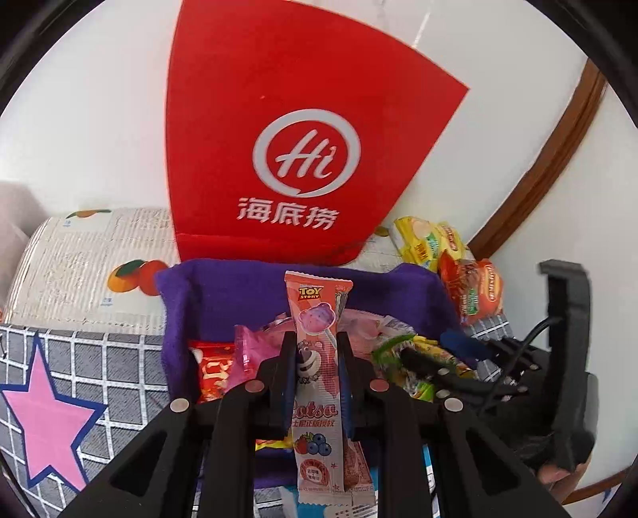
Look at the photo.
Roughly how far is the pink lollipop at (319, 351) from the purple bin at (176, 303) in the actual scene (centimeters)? about 15.6 centimeters
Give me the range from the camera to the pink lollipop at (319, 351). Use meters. about 0.104 meters
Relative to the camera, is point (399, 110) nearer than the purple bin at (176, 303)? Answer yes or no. yes
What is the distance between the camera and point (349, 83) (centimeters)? about 12.6 centimeters
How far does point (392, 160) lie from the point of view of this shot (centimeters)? about 18.9 centimeters
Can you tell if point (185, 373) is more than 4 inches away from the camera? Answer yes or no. yes
